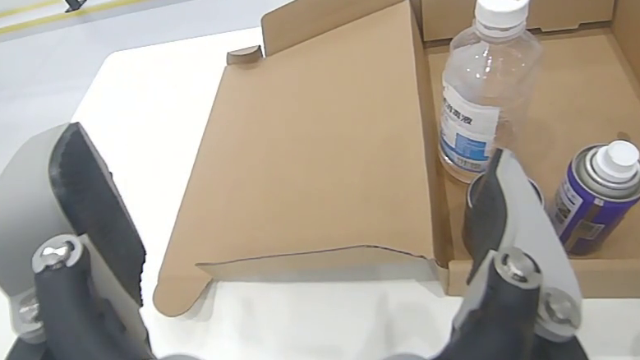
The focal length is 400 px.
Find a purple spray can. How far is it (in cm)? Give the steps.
Location: (598, 194)
Opposite edges: (566, 169), (622, 217)
Span in the image = sqrt((622 - 566)^2 + (217 - 169)^2) = 74 px
Physical span ≈ 4.5 cm
Depth = focal length * physical span / span in the image = 400 * 4.5 / 74 = 24.3 cm
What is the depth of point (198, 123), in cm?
51.7
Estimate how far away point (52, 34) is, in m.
2.667
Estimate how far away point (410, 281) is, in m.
0.328
